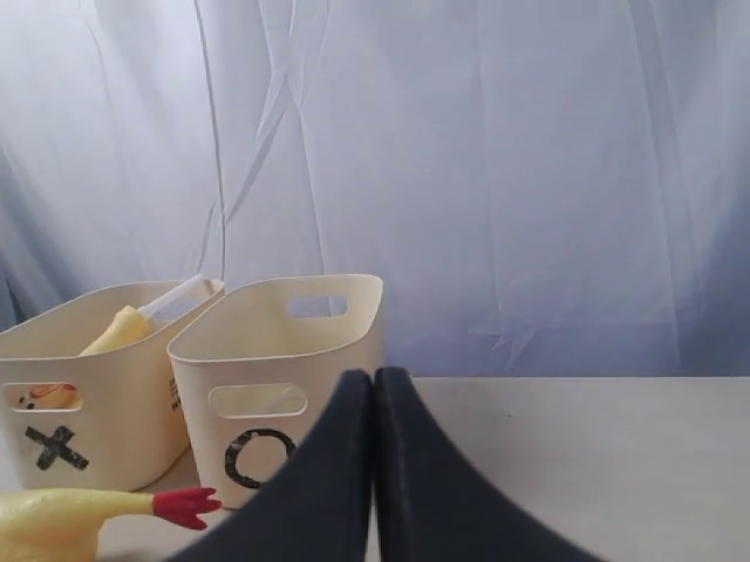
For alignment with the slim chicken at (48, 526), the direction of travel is left.
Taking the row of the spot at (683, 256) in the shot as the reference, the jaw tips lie below it.
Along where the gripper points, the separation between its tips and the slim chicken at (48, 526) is 7.9 in.
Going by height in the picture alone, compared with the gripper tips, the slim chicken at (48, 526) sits lower.
